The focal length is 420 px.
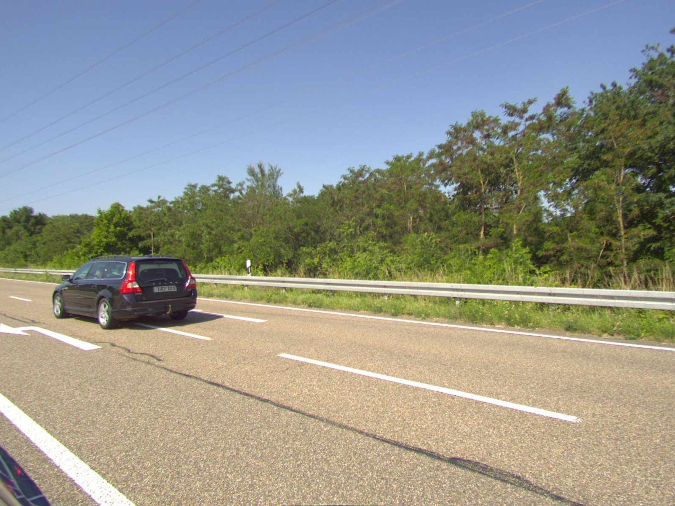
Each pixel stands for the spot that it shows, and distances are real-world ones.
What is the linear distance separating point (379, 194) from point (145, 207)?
27.3m

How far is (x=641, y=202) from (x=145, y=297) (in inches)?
710

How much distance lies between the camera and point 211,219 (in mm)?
32055

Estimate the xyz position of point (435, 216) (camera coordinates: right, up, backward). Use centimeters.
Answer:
(517, 186, -2222)

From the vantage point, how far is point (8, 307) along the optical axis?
13716 mm

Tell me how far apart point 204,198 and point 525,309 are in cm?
2982

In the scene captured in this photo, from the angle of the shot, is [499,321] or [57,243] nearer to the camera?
[499,321]

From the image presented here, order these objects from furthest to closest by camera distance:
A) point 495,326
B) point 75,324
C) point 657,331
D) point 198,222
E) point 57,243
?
1. point 57,243
2. point 198,222
3. point 75,324
4. point 495,326
5. point 657,331

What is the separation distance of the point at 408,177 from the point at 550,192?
7.04 m

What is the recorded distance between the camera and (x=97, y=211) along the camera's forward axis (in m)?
38.1

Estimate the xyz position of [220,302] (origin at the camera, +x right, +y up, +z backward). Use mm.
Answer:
(-2335, -973, -8393)

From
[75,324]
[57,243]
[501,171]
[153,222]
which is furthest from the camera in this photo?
[57,243]

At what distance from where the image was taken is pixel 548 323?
8.03 m

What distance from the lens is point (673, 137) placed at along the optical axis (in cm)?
1595

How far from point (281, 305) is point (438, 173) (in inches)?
440

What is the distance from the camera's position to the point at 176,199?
35.2 metres

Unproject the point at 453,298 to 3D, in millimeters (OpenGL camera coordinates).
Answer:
(2710, -1030, -9855)

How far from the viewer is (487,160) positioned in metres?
20.4

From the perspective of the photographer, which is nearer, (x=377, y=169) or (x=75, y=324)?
(x=75, y=324)

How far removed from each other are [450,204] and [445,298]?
14.0 metres

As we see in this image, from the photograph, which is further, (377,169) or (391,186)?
(377,169)

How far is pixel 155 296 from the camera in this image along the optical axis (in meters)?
7.43

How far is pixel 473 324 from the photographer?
28.3 feet
